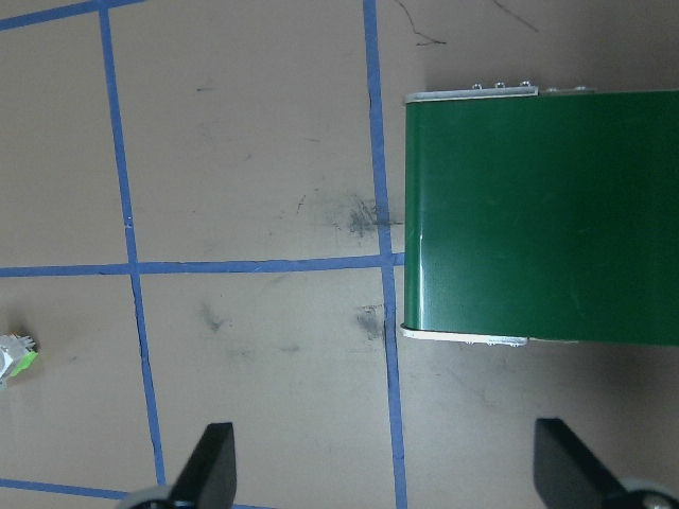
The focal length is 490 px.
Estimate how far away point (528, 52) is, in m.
0.358
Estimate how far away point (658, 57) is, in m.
0.337
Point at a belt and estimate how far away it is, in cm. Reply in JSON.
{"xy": [542, 212], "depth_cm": 30.3}
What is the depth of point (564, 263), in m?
0.303
